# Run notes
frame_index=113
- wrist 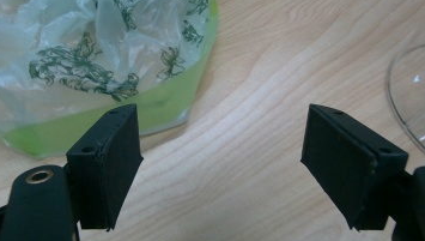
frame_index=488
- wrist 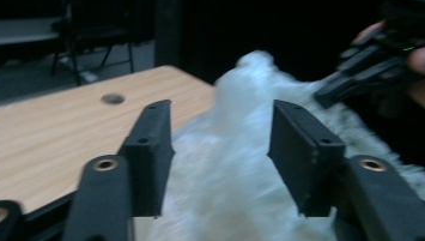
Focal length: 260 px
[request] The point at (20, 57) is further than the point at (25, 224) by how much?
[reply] ~1.812 m
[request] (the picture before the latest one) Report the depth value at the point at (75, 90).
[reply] ~0.132 m
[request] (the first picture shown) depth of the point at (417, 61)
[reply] ~0.212 m
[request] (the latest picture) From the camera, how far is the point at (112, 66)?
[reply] ~2.063 m
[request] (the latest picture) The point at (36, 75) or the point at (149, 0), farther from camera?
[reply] the point at (149, 0)
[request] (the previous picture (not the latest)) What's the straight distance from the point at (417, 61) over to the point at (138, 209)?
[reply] ~0.236 m
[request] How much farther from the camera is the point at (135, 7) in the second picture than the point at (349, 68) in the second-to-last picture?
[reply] 2.131 m
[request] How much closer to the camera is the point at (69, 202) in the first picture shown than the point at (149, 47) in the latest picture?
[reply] 2.562 m
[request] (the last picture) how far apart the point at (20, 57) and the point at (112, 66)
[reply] ~0.661 m
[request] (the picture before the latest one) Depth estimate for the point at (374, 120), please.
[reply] ~0.181 m
